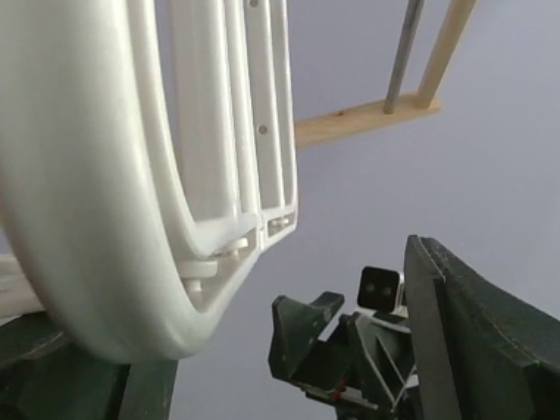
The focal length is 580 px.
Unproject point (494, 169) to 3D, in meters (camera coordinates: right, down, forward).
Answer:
(0.315, -0.059, 0.823)

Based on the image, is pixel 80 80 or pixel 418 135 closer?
pixel 80 80

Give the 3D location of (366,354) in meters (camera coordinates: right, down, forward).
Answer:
(0.063, 0.104, 0.419)

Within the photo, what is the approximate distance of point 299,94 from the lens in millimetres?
802

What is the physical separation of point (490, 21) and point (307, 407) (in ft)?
2.089

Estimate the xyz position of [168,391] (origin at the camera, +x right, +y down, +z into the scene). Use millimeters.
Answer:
(-24, 38, 127)

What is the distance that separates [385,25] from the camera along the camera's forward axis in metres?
0.783

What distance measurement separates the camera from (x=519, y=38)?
0.782 metres

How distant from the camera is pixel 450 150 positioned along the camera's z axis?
81.7cm

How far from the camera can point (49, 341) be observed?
0.273 feet

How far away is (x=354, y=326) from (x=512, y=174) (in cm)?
52.7

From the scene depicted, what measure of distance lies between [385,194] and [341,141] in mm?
101

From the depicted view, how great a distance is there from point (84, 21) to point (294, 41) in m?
0.760

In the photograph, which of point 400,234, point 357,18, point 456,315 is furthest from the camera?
point 400,234

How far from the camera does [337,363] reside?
0.481 metres

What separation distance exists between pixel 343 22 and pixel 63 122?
2.534 feet

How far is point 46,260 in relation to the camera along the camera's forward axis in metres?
0.066

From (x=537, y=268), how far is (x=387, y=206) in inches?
10.05

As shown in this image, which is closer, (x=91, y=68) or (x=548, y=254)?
(x=91, y=68)

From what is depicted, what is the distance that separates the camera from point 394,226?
843 millimetres

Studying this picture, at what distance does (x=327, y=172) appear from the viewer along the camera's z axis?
82.5cm

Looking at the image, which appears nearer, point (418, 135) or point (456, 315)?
point (456, 315)

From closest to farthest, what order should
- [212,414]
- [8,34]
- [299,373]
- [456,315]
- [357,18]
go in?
[8,34], [456,315], [299,373], [357,18], [212,414]
